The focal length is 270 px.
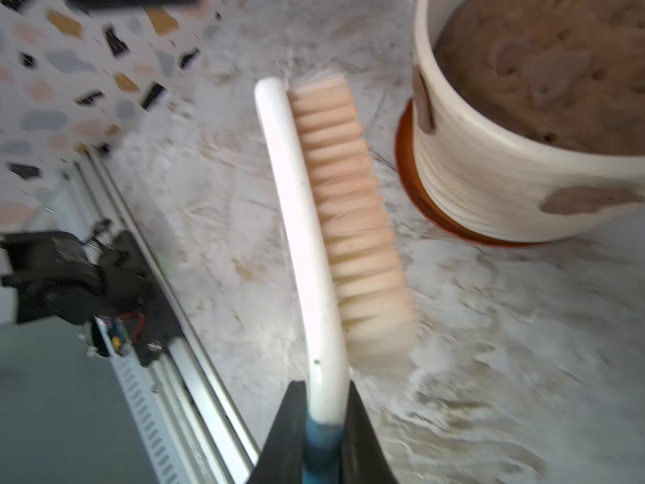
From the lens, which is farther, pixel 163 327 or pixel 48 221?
pixel 48 221

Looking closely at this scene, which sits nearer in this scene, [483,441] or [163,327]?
[483,441]

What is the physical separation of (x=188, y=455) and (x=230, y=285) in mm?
195

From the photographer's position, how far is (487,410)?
0.26 meters

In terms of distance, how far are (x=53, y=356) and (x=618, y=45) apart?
0.74 meters

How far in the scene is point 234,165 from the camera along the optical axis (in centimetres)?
40.7

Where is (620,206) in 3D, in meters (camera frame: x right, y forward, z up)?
(0.164, 0.149, 0.018)

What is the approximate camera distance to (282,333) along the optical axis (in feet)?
1.08

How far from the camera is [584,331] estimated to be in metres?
0.25

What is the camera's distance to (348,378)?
0.208 ft

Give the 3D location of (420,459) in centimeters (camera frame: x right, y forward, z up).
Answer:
(9.5, 26.3, -19.6)

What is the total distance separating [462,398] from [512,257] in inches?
5.50

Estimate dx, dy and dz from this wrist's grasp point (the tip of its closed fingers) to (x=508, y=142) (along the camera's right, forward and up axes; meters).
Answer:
(0.093, 0.040, 0.097)

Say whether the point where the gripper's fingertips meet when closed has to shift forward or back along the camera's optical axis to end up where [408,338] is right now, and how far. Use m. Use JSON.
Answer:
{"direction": "back", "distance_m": 0.027}

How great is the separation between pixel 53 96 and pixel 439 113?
0.61 metres

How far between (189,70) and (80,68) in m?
0.17

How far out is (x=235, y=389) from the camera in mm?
333

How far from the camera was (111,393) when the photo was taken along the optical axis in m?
0.38

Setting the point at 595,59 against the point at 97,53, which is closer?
the point at 595,59

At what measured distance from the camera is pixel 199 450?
0.33m

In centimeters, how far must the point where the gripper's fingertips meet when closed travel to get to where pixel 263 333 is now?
25.9

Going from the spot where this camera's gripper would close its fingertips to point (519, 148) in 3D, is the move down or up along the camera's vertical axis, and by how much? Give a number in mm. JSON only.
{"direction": "up", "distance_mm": 93}

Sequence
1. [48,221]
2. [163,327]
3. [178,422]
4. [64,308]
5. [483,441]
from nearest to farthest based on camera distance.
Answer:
1. [483,441]
2. [64,308]
3. [178,422]
4. [163,327]
5. [48,221]

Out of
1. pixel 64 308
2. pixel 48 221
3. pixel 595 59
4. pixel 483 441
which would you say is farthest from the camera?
pixel 48 221

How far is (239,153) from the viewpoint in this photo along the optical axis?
0.41 metres

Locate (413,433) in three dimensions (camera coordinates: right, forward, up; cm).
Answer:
(9.0, 26.9, -17.6)

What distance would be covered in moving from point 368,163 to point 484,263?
0.26 meters
